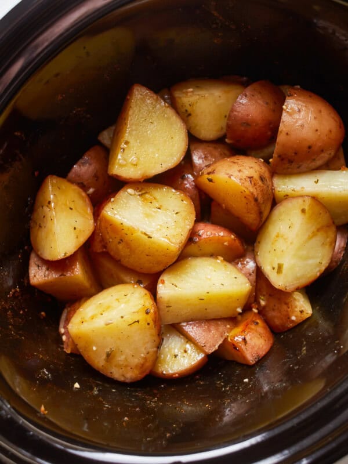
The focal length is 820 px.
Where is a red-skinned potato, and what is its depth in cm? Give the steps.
Position in the image: (305, 133)
Edges: (293, 173), (317, 95)
Size in pixels = √((317 - 293)² + (173 - 95)²) = 82 px
Real size ≈ 4.1 cm
Distance = focal length · real size / size in pixels = 820 · 4.1 / 82 = 41.0 cm
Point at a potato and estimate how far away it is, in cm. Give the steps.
Position in the image: (119, 332)
Edges: (111, 287), (128, 381)
Size in pixels = √((128 - 111)² + (381 - 287)²) = 96 px
Real size ≈ 4.7 cm
Distance = focal length · real size / size in pixels = 820 · 4.7 / 96 = 40.1 cm
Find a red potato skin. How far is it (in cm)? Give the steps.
Position in the image: (255, 116)
Edges: (238, 148), (272, 83)
Size in pixels = √((272 - 238)² + (148 - 83)²) = 73 px
Real size ≈ 3.8 cm
Distance = focal length · real size / size in pixels = 820 · 3.8 / 73 = 42.7 cm
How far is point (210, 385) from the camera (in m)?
0.418
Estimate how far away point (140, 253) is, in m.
0.410
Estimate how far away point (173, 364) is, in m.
0.416
